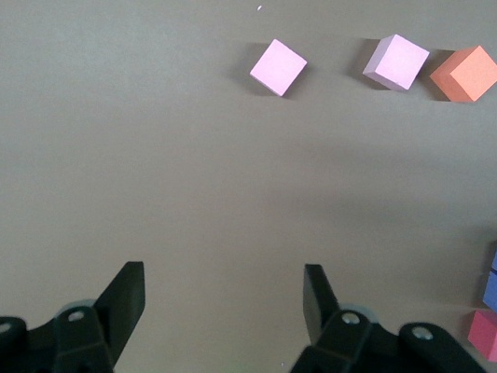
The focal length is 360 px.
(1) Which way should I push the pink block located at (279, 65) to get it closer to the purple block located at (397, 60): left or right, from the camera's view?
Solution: right
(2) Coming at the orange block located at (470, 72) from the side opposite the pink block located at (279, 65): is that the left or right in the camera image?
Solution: right
